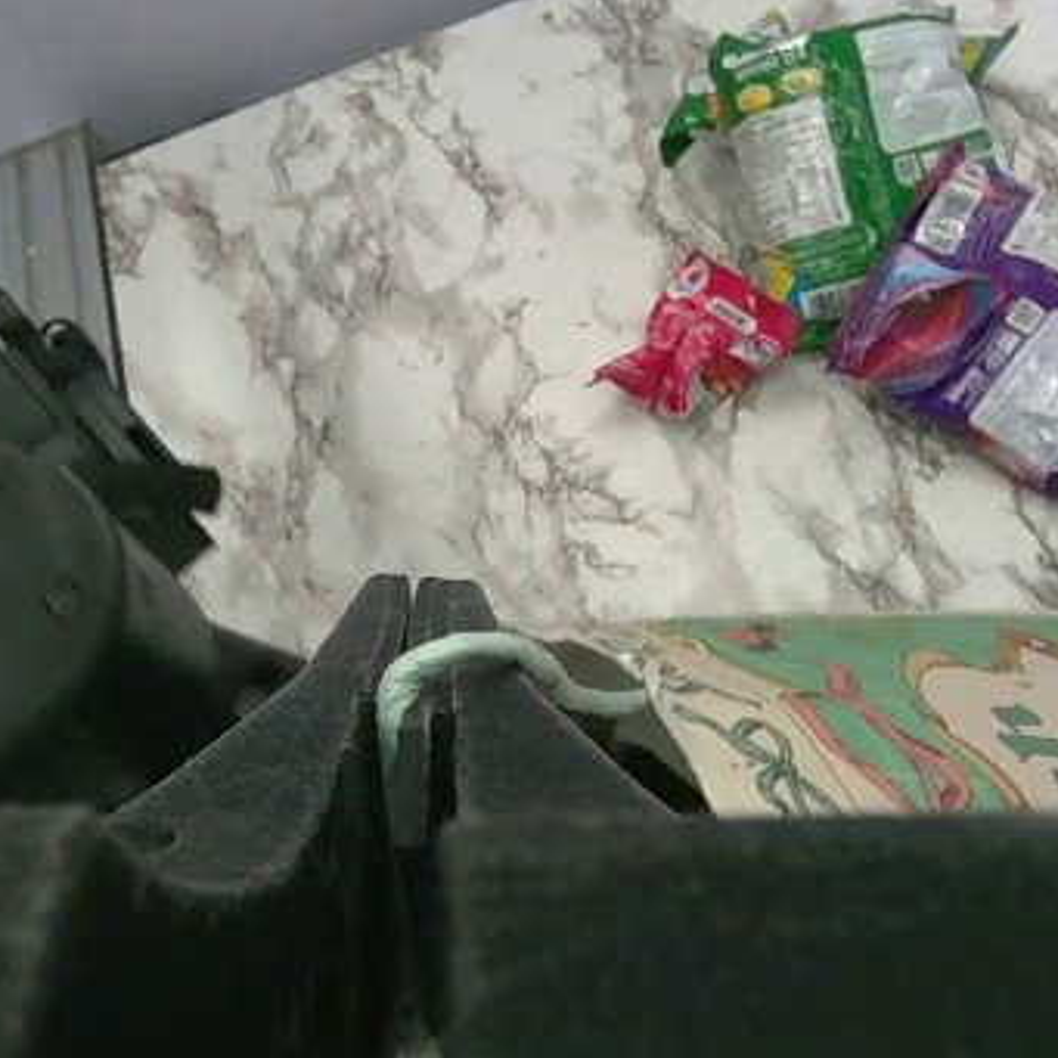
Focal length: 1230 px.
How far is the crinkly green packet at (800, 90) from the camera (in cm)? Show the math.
Real span ~ 11.5 cm
Edge pixels: (737, 35), (916, 193)
Span in pixels = sqrt((916 - 737)**2 + (193 - 35)**2) = 239 px
Depth = focal length * real span / span in pixels = 1230 * 11.5 / 239 = 59.2 cm
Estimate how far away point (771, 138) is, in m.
0.562
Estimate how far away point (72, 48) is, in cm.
77.1
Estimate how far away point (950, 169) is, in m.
0.547
